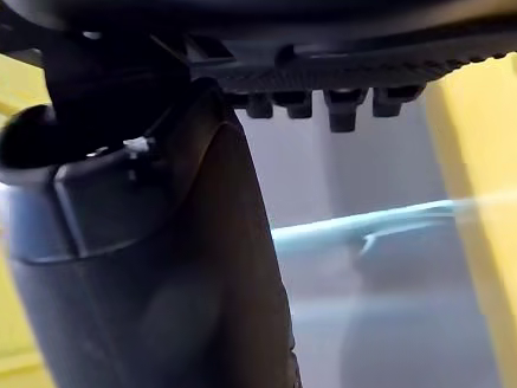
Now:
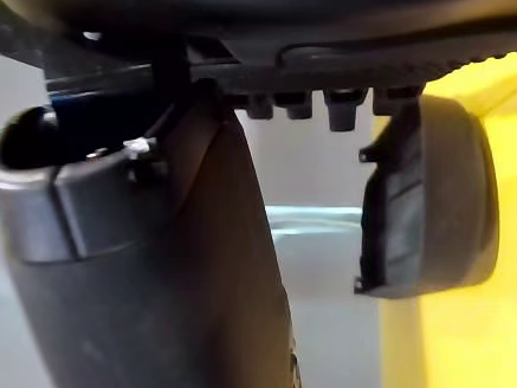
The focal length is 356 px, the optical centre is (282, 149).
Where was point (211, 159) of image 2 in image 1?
on the gripper
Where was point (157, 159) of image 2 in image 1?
on the gripper
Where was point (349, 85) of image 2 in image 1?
on the gripper
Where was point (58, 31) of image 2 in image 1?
on the gripper
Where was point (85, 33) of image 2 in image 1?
on the gripper
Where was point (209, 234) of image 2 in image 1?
on the gripper
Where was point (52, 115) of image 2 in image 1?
on the gripper
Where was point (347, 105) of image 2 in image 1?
on the gripper
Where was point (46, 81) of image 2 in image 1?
on the gripper
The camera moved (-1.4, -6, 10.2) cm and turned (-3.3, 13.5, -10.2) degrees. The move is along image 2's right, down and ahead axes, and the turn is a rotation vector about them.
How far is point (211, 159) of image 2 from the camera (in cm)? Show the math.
Same point in image 1: it moves with the camera, so can't triangulate
Estimated depth ~ 6.8 cm
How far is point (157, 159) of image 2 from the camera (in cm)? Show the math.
Same point in image 1: it moves with the camera, so can't triangulate
Estimated depth ~ 5.4 cm
